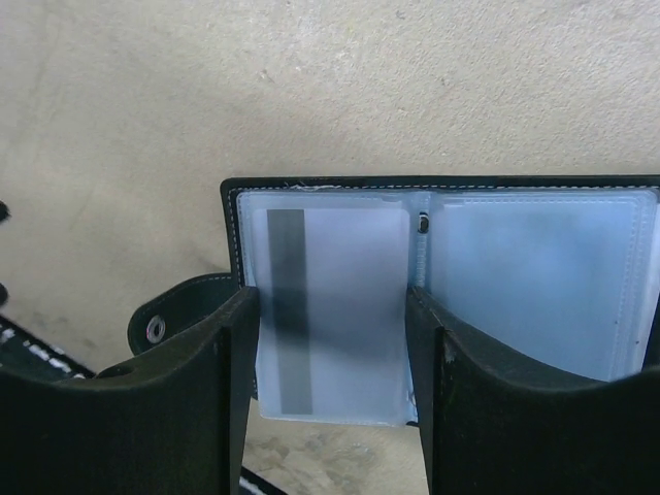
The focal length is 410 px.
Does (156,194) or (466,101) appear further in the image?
(156,194)

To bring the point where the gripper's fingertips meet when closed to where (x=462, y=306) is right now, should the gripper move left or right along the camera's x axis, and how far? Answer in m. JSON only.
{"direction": "right", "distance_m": 0.043}

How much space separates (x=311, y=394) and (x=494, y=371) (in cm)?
10.1

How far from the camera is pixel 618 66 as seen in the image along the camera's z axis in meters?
0.11

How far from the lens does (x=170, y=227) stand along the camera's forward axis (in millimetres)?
178

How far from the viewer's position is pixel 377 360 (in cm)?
15.3

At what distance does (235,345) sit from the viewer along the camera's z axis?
0.10 metres

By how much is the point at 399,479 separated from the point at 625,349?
113mm

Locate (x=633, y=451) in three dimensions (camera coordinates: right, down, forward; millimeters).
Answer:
(29, 19, 39)

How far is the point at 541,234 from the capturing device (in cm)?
12.5

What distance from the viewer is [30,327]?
0.23m

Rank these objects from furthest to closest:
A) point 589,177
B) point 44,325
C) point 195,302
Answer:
1. point 44,325
2. point 195,302
3. point 589,177

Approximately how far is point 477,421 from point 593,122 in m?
0.10

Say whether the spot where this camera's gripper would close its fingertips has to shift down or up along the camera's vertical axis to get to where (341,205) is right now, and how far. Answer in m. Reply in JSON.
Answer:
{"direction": "up", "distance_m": 0.032}

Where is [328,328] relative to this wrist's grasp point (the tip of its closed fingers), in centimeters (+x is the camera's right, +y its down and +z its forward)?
(-0.2, 1.2, 0.1)

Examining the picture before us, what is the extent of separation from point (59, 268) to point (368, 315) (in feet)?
0.55

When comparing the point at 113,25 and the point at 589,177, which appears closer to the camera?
the point at 589,177

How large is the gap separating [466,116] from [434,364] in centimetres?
7.9

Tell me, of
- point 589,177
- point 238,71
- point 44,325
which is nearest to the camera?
point 589,177

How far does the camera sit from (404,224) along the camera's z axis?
0.14 meters

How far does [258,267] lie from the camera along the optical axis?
147 mm

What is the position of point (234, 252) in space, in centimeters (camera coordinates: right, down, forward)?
(-4.0, 0.0, 15.8)

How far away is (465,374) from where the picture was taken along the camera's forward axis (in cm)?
7.7

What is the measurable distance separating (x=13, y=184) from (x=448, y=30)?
0.694ft

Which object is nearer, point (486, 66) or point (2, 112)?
point (486, 66)

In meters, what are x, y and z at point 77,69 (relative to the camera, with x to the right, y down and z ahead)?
(-0.108, -0.077, 0.167)

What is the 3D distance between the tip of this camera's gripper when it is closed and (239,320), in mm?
46
